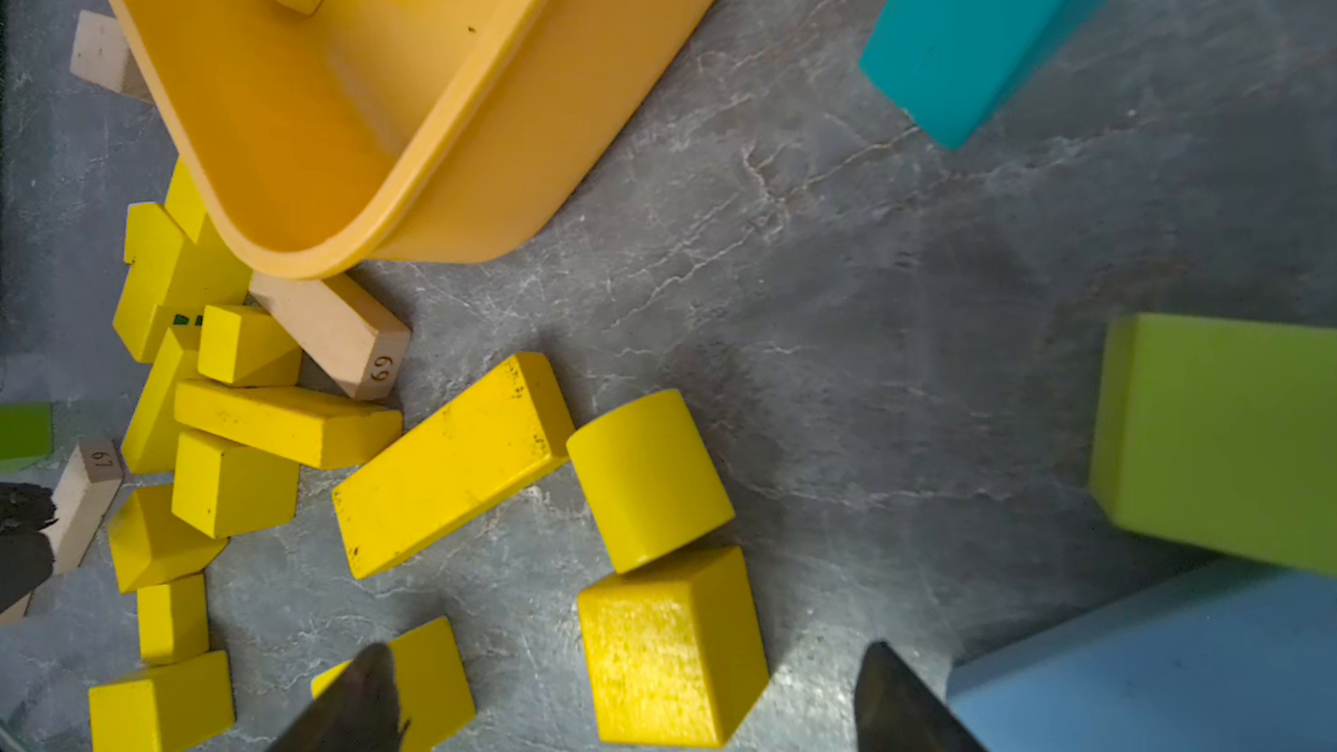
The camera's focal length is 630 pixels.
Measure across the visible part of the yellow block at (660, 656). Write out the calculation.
Real span ≈ 3.9 cm
Opposite edges: (589, 669), (760, 639)
Span in the image = √((760 − 589)² + (669 − 639)²) = 174 px
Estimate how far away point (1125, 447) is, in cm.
9.3
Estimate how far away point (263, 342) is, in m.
0.232
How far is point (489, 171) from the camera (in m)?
0.138
